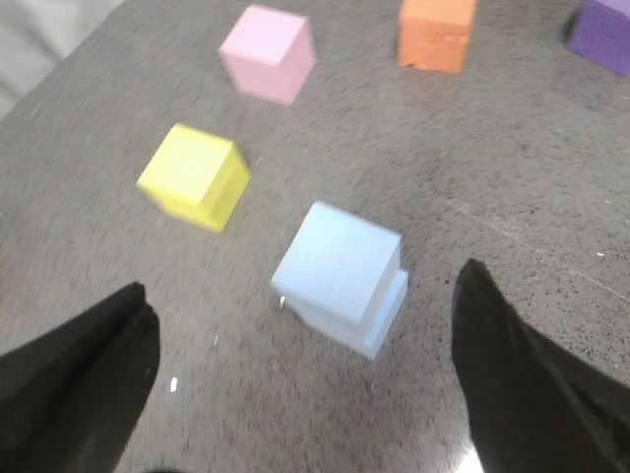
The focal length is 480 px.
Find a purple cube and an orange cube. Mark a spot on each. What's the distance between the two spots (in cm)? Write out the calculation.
Purple cube: pixel (600, 36), depth ≈ 43.4 cm
Orange cube: pixel (434, 33), depth ≈ 44.0 cm
Difference across the image ≈ 14.7 cm
Depth difference = 44.0 − 43.4 = 0.6 cm
Straight-line distance = √(difference across the image² + depth difference²) = √(14.7² + 0.6²) = 14.7 cm
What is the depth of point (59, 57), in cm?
56.0
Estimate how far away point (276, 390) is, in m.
0.373
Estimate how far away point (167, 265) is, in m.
0.430
